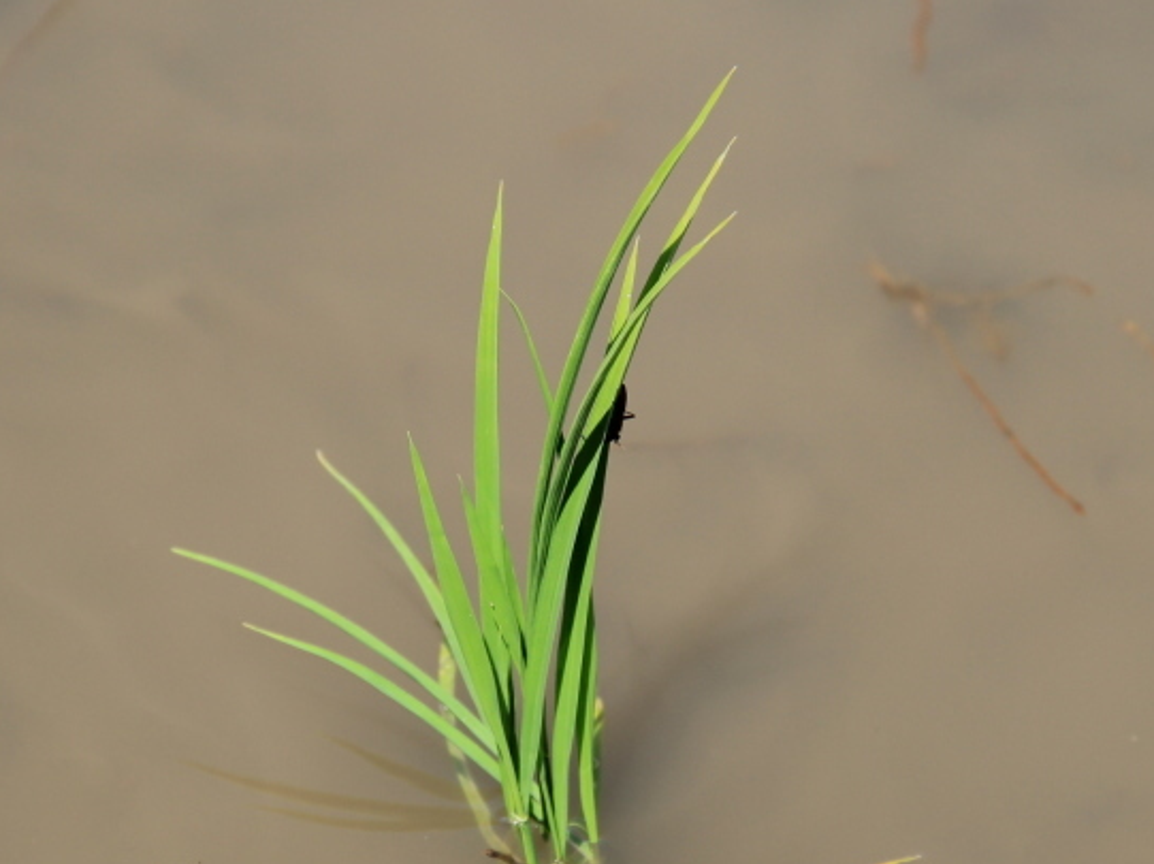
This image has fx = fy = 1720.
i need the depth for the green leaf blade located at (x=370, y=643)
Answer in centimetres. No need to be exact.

The distance between the lens and the green leaf blade located at (x=370, y=643) is 31 cm.

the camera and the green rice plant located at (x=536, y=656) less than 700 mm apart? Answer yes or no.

Yes

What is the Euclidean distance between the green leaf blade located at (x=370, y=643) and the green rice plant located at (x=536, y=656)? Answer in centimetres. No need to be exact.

distance from the green leaf blade located at (x=370, y=643) to the green rice plant located at (x=536, y=656) is roughly 4 cm

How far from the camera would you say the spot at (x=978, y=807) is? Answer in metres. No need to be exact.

Along the camera's viewing axis, the spot at (x=978, y=807) is 0.34 m out.

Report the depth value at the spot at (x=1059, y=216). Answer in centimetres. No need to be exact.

Seen from the camera, the spot at (x=1059, y=216) lies at a depth of 40 cm.

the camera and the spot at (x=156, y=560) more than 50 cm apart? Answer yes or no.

No

